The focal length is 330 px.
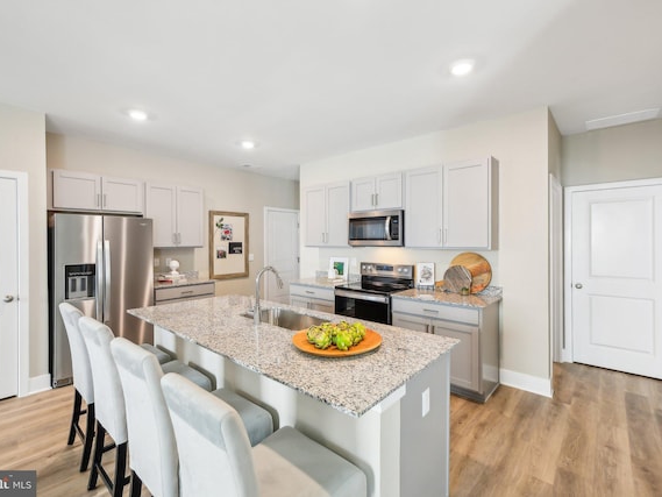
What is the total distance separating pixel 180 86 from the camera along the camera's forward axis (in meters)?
2.63

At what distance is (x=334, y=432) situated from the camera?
54.2 inches

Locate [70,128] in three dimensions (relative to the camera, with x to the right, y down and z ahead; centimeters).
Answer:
(-280, -129, 354)

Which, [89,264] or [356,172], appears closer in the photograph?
[89,264]

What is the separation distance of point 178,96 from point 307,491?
116 inches

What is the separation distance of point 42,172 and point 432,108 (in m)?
3.72

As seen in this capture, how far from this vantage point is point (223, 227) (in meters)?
5.34

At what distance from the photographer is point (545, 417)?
268 centimetres

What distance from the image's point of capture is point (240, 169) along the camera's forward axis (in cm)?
552

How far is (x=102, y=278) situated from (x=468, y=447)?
3.70 metres

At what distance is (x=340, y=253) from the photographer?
4810 mm

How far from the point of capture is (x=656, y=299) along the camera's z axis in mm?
3384

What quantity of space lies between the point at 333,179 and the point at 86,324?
3601mm

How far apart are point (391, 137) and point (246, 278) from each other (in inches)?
130

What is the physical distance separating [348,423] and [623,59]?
9.60 ft

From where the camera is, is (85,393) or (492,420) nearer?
(85,393)

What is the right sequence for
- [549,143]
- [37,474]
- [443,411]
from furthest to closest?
1. [549,143]
2. [37,474]
3. [443,411]

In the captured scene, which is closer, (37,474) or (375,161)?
(37,474)

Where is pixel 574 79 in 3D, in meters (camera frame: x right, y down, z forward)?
(1.85, -1.28, 2.54)

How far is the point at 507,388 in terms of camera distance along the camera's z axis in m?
3.22

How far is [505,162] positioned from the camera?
129 inches

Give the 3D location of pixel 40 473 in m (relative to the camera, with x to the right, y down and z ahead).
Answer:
(-1.81, 1.39, 2.04)

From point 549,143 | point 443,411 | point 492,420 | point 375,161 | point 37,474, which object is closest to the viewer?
point 443,411
